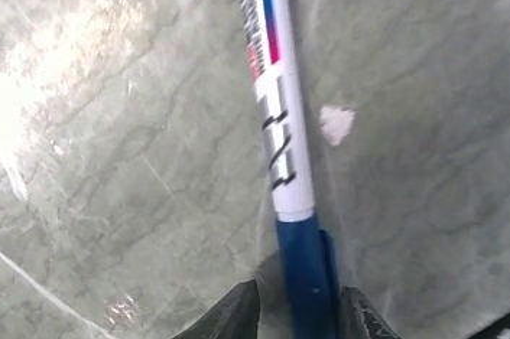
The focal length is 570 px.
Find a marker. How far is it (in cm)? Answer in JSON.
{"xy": [305, 247], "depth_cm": 14.3}
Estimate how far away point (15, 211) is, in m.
0.143
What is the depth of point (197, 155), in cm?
14.1
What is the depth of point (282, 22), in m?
0.125
